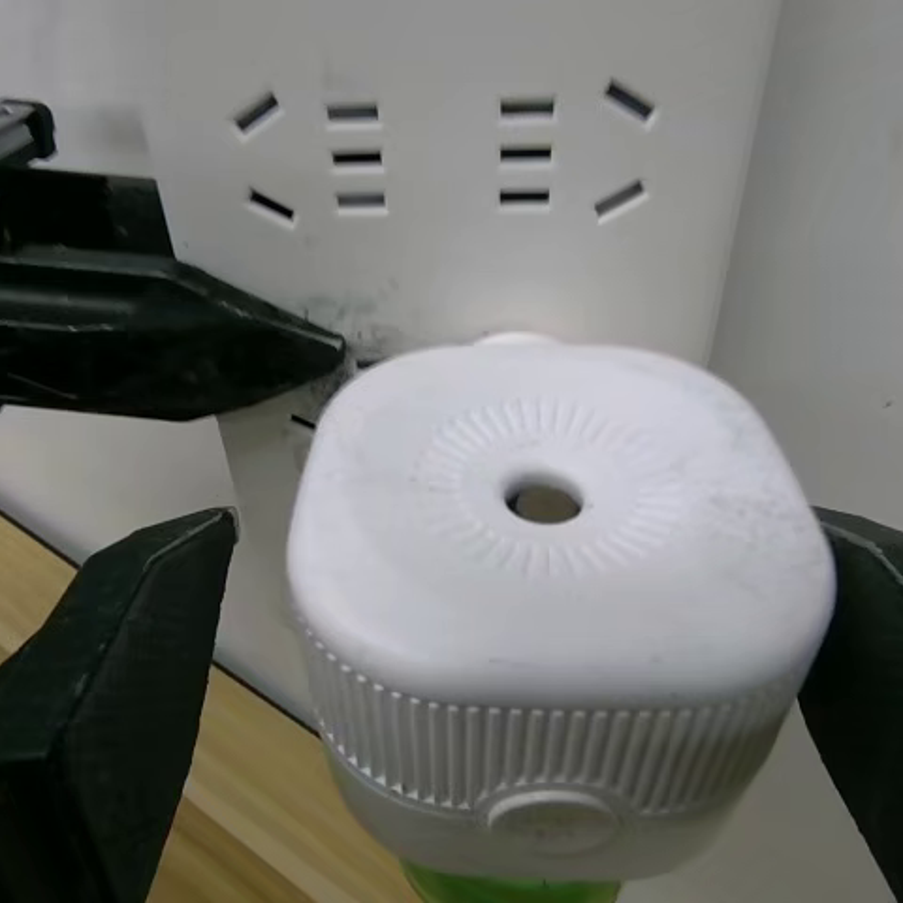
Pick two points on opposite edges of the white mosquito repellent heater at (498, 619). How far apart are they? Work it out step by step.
Physical span ≈ 5.1 cm
Endpoints: (294, 619), (830, 619)
Apparent span = 830 − 294 = 536 px
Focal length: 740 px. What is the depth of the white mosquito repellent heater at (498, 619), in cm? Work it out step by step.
Depth = focal length × physical span / apparent span = 740 × 5.1 / 536 = 7.0 cm
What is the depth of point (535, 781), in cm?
7.0
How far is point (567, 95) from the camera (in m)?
0.099
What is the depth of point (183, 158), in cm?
11.2
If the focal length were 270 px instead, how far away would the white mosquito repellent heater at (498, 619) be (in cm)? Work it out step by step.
Depth = focal length × physical span / apparent span = 270 × 5.1 / 536 = 2.6 cm
